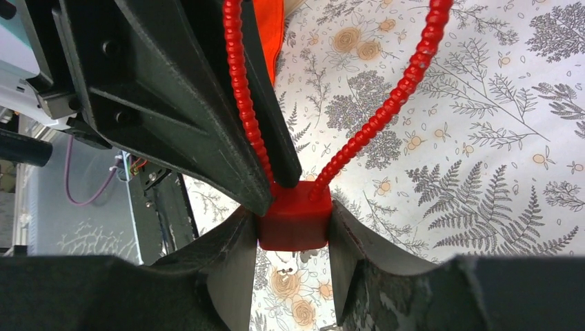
What is the distance between the camera and pixel (x=457, y=134)? A rough figure will do.

Pixel (x=457, y=134) sits about 0.31 m away.

pixel (x=541, y=31) further than 0.64 m from cam
Reply YES or NO.

NO

Please report the distance between the lens and pixel (x=294, y=114). A rough figure will do.

The camera is 0.42 m from pixel (x=294, y=114).

Tell me the distance from the viewpoint to pixel (x=63, y=306). A rough figure will do.

0.03 m or so.

How far are pixel (x=199, y=269) and pixel (x=63, y=306) from each other? A rough figure will do.

Looks like 0.03 m.

